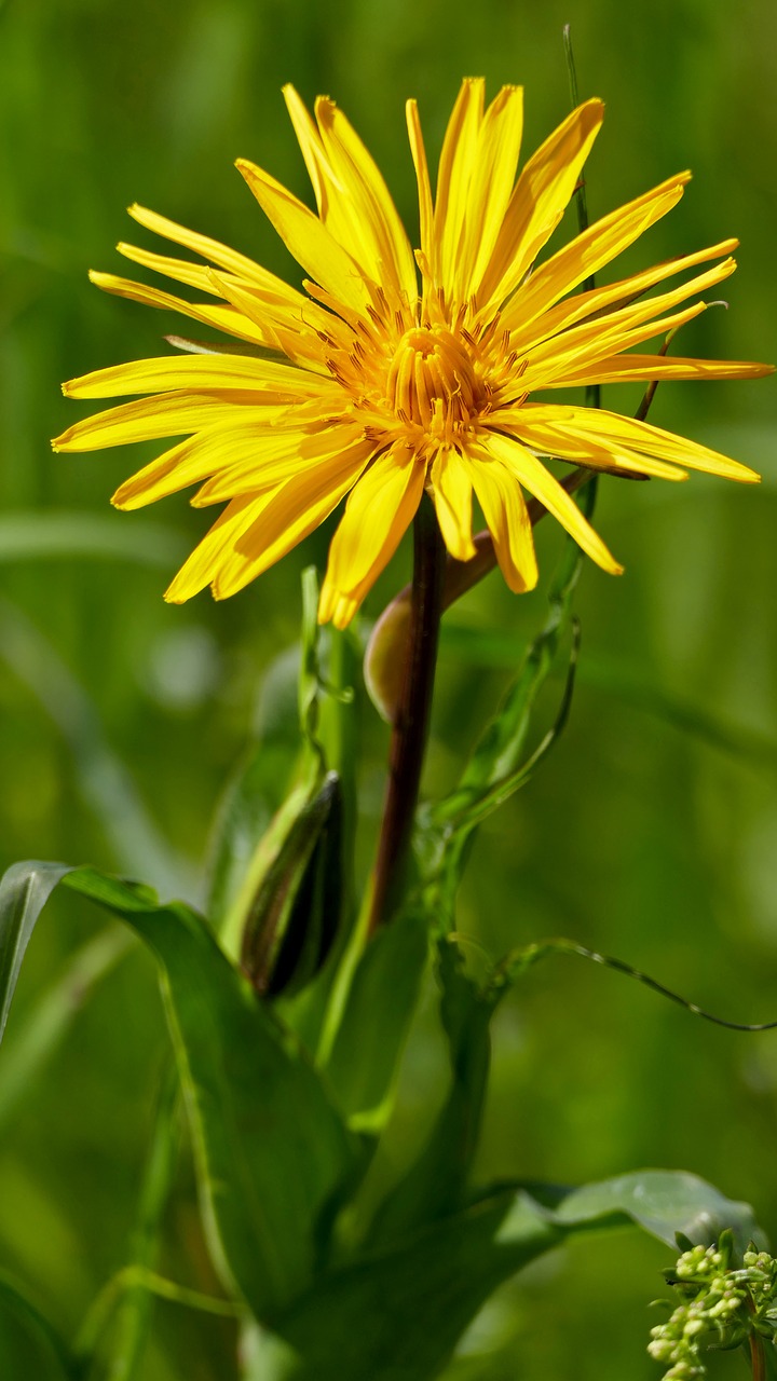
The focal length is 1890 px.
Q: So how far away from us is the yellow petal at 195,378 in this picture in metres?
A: ~0.131 metres
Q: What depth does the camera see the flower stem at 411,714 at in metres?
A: ~0.133 metres
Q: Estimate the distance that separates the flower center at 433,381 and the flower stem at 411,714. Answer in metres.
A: ~0.024 metres
